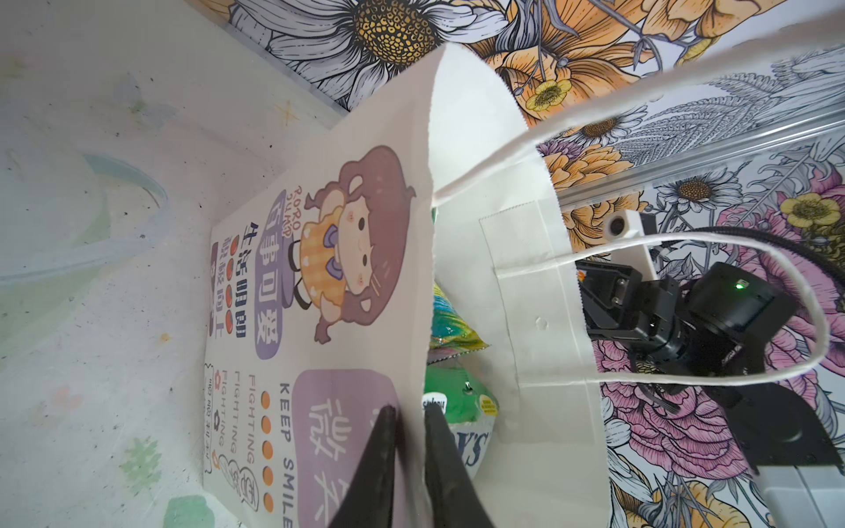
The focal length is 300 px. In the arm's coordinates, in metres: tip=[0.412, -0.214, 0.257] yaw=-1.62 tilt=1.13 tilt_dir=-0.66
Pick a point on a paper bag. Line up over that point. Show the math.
Paper bag: pixel (321, 261)
Where the gripper would land: (342, 419)
Offset right in the image ≈ -0.012 m
Offset up in the image ≈ 0.058 m
Image right, in the arm's axes = (cos(yaw), sin(yaw)) = (cos(-1.62), sin(-1.62)) = (-0.049, -0.999)
Image up, in the arm's axes = (-sin(yaw), cos(yaw)) = (0.999, -0.049)
Move = offset right · image right + offset up · image up = -0.012 · (-0.049, -0.999) + 0.058 · (0.999, -0.049) = (0.059, 0.009) m
Target = tip + move = (0.412, -0.214) + (0.059, 0.009) = (0.471, -0.205) m
Length of the move = √(0.059² + 0.009²) = 0.060 m
Already lined up (within 0.02 m)? 0.060 ≥ 0.02, so no
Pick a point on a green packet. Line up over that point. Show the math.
Green packet: pixel (468, 404)
Where the gripper would land: (342, 419)
Offset right in the image ≈ 0.091 m
Offset up in the image ≈ -0.001 m
Image right, in the arm's axes = (cos(yaw), sin(yaw)) = (cos(-1.62), sin(-1.62)) = (-0.049, -0.999)
Image up, in the arm's axes = (-sin(yaw), cos(yaw)) = (0.999, -0.049)
Move = offset right · image right + offset up · image up = 0.091 · (-0.049, -0.999) + (-0.001) · (0.999, -0.049) = (-0.005, -0.091) m
Target = tip + move = (0.412, -0.214) + (-0.005, -0.091) = (0.407, -0.305) m
Length of the move = √((-0.005)² + (-0.091)²) = 0.091 m
Already lined up (within 0.02 m)? 0.091 ≥ 0.02, so no
